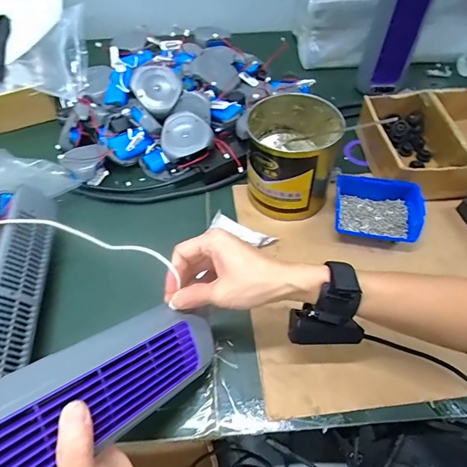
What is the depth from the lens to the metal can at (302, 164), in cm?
51.0
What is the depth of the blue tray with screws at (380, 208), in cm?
50.6
